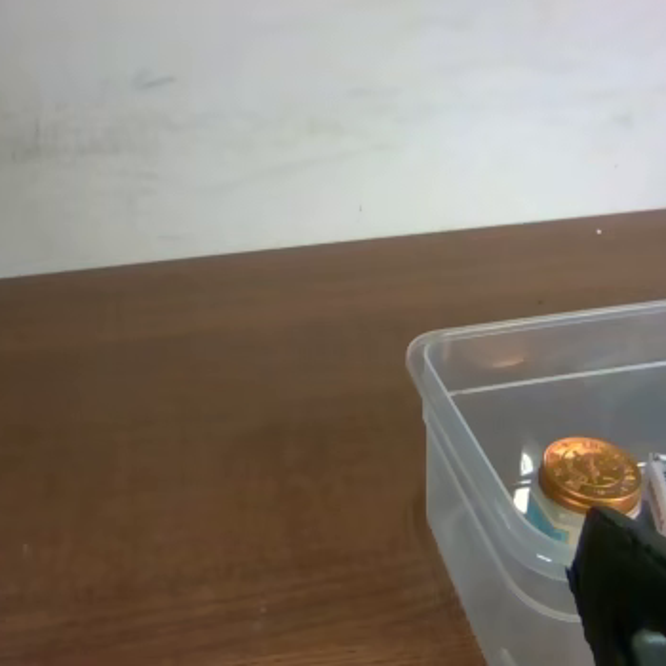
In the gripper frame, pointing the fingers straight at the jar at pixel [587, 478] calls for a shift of 13 centimetres right and 10 centimetres down.
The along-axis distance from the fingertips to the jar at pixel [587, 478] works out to 13 centimetres.
